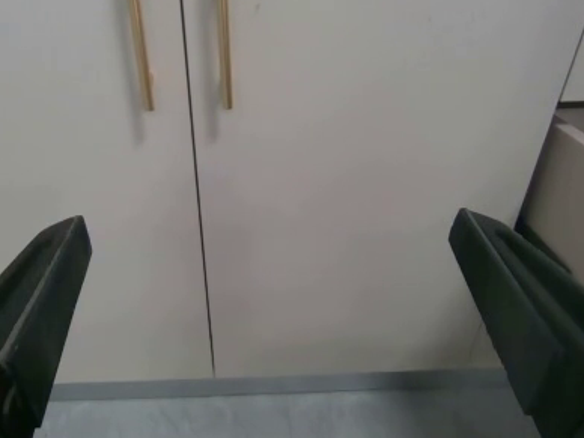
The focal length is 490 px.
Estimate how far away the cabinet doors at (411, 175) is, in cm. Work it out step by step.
True span ≈ 39.5 cm
Opposite edges: (199, 175), (530, 175)
Apparent span = 530 - 199 = 331 px
Depth = focal length * true span / apparent span = 490 * 39.5 / 331 = 58.5 cm
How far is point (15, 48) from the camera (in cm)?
49.1
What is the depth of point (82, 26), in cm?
47.8
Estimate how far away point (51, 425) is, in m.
0.848
